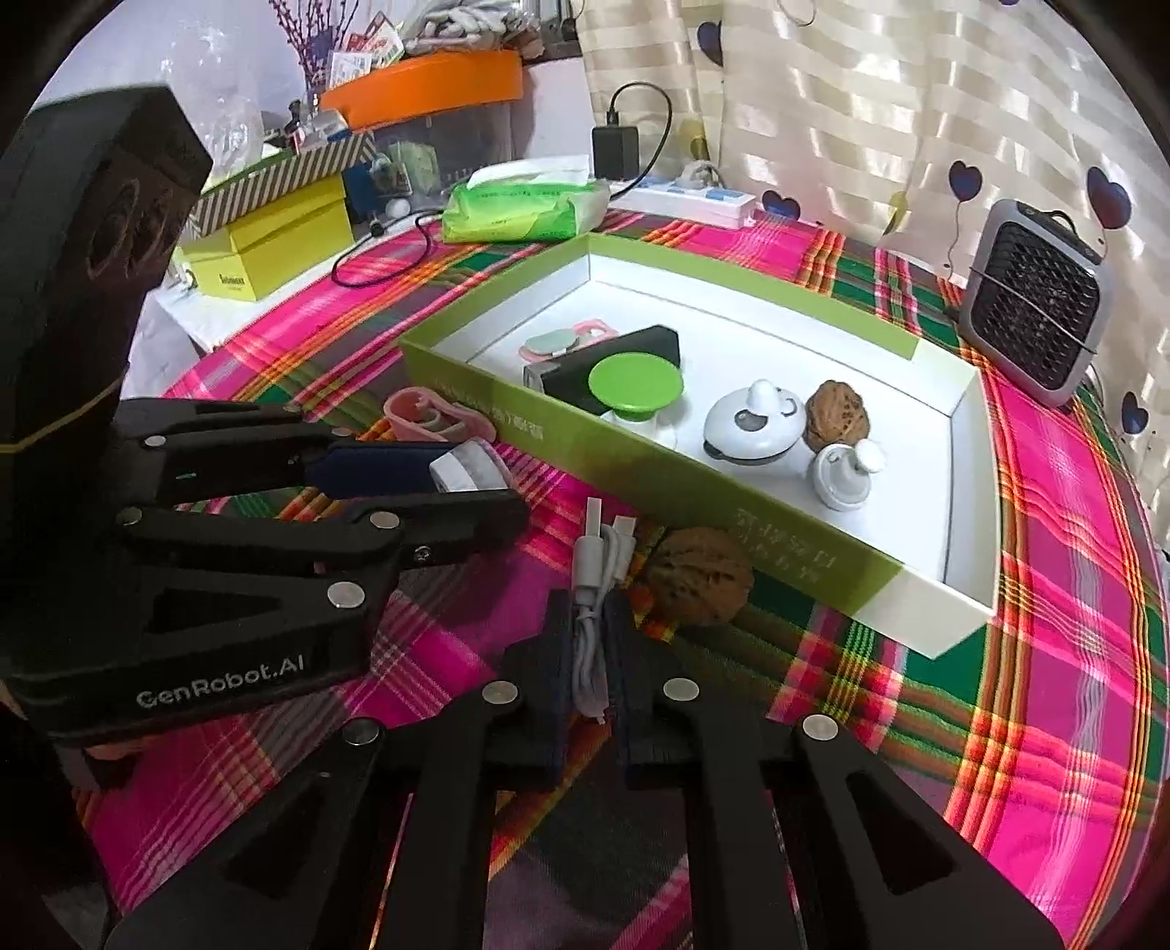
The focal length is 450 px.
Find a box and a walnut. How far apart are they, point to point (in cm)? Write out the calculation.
Box: pixel (859, 559), depth ≈ 10.6 cm
Walnut: pixel (700, 579), depth ≈ 11.7 cm
Difference in the image plane ≈ 4.4 cm
Depth difference = 11.7 − 10.6 = 1.1 cm
Distance = √(difference in the image plane² + depth difference²) = √(4.4² + 1.1²) = 4.5 cm
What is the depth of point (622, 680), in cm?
8.2
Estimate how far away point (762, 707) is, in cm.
11.1
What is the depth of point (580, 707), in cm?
11.1
